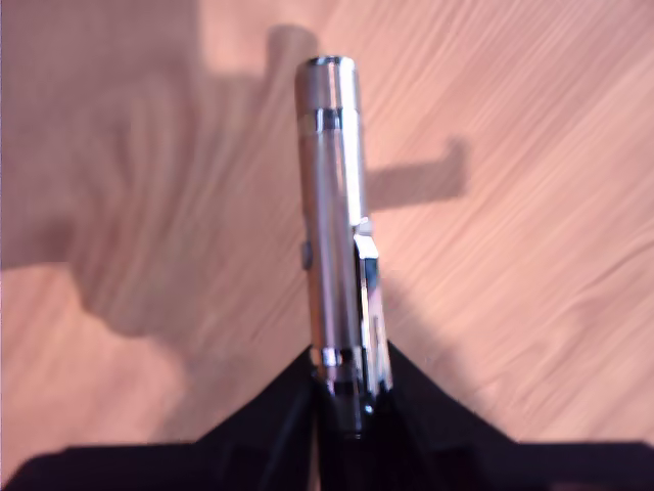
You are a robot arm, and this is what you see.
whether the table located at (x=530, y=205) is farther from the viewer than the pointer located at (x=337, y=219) yes
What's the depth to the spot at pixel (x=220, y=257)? 0.163 metres
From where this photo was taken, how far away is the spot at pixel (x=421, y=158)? 0.167 metres
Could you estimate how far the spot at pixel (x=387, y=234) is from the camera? 0.172 metres
